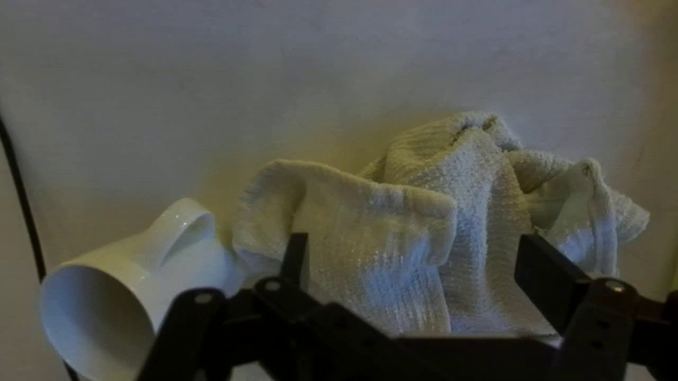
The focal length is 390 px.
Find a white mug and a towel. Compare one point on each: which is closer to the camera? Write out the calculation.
White mug: at (109, 291), depth ≈ 27.0 cm
Towel: at (415, 225), depth ≈ 21.2 cm
Depths: 21.2 < 27.0
Answer: towel
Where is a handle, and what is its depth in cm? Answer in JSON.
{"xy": [184, 224], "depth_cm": 23.3}
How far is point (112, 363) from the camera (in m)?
0.24
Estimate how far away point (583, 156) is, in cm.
23.4
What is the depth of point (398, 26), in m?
0.24
